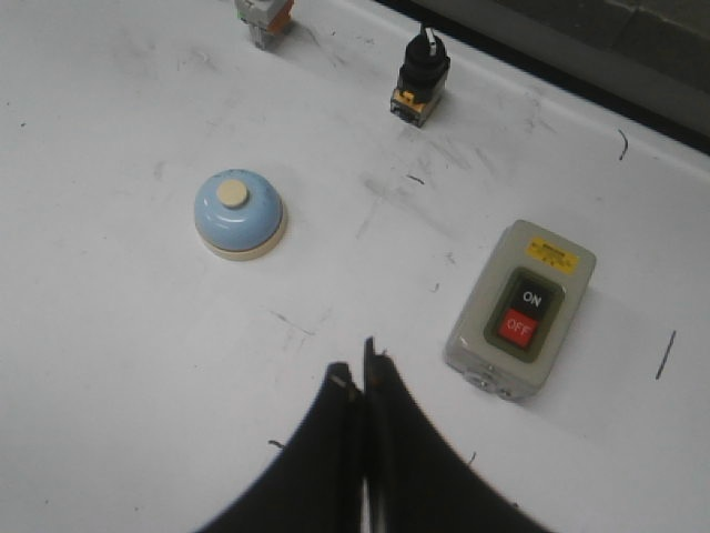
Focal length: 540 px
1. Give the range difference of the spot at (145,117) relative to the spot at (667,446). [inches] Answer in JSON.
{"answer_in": 3.0}
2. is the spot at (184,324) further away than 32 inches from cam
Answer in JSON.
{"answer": false}
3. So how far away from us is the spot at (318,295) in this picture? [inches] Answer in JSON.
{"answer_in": 14.7}
